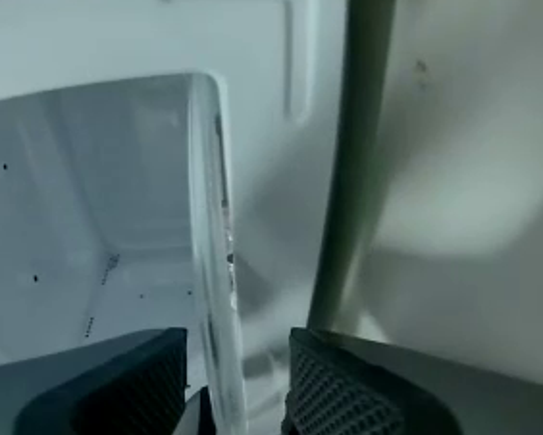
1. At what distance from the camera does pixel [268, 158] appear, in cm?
roughly 8.7 centimetres
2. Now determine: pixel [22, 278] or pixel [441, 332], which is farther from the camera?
pixel [22, 278]
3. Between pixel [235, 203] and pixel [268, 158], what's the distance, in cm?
roughly 1.7 centimetres
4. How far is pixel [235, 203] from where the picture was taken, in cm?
roughly 9.0 centimetres
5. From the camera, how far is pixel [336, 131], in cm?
roughly 7.1 centimetres
